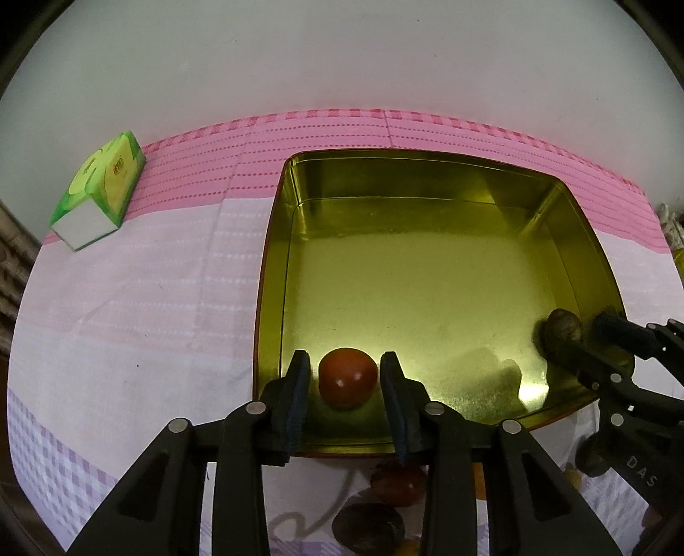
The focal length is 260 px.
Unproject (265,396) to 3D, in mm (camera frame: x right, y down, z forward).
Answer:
(-27, 38, 83)

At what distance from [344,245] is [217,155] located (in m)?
0.19

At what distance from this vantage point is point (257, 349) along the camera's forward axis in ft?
0.33

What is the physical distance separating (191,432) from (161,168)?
32.2cm

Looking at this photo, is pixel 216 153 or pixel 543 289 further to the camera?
pixel 216 153

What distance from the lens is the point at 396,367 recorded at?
0.327 feet

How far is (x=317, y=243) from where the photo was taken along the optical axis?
18.2 centimetres

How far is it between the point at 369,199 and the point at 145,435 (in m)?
0.24

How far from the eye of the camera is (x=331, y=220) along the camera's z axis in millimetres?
191

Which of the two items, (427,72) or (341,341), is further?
(427,72)

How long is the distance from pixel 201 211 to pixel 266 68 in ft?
0.63

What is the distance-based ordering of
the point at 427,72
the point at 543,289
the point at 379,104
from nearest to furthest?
the point at 543,289
the point at 427,72
the point at 379,104

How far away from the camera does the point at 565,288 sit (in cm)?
16.2

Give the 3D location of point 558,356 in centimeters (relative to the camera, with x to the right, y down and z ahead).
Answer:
(15.1, 4.9, 13.2)

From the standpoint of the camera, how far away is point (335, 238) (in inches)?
7.25

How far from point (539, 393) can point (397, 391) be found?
0.13 meters

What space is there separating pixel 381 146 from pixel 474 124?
0.492ft

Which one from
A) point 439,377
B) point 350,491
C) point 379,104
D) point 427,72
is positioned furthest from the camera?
point 379,104

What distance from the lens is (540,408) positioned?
0.12 m

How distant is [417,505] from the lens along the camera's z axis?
0.343ft

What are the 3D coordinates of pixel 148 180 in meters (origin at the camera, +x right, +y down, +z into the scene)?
(-0.237, -0.130, 0.238)

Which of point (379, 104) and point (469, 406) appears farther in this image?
point (379, 104)

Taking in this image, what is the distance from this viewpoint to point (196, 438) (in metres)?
0.06
